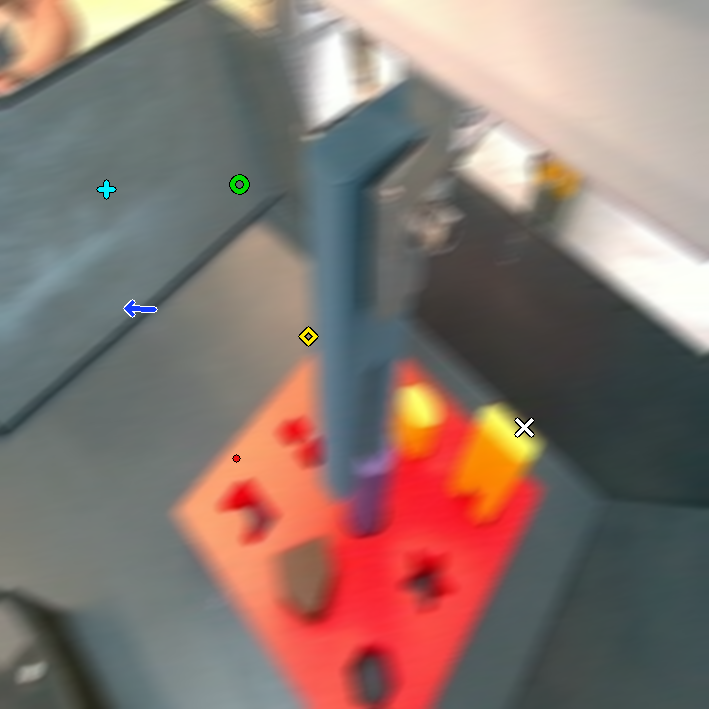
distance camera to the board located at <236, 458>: 40cm.
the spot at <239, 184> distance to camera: 58cm.
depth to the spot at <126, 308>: 51cm.
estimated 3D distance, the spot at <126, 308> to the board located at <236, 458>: 23cm.
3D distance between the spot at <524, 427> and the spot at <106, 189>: 51cm.
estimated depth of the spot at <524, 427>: 47cm.
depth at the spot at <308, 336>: 51cm.
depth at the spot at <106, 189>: 50cm.
